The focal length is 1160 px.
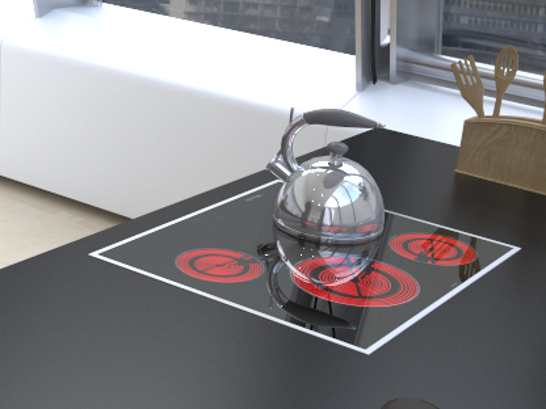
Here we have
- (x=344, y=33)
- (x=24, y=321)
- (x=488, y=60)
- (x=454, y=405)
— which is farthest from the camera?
(x=344, y=33)

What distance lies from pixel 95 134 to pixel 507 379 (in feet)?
10.0

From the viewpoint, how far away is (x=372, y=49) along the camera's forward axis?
4.09 m

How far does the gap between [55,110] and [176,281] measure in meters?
2.82

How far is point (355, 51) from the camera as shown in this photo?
446cm

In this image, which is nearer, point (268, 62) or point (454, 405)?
point (454, 405)

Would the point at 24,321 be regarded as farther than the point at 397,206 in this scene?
No

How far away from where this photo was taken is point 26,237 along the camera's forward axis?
441 cm

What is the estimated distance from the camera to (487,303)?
203 centimetres

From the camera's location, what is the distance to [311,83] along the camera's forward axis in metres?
4.23

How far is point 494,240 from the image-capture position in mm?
2332

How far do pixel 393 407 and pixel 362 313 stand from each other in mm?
489

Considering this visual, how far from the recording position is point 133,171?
4.51 meters

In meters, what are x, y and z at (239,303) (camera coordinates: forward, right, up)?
(1.91, -0.06, -0.16)

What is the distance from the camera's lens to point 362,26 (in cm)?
402

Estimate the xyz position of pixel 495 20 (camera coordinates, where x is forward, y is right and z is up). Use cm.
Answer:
(408, 76, 63)

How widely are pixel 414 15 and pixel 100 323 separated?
262 centimetres

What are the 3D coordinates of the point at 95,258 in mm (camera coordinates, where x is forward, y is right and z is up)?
(2036, -314, -96)

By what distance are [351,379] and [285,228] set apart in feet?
2.02

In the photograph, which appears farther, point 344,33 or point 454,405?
point 344,33

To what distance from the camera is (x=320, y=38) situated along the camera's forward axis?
4518 mm

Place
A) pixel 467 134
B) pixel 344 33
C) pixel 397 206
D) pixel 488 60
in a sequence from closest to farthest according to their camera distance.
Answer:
pixel 397 206 < pixel 467 134 < pixel 488 60 < pixel 344 33

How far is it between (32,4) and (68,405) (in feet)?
12.2
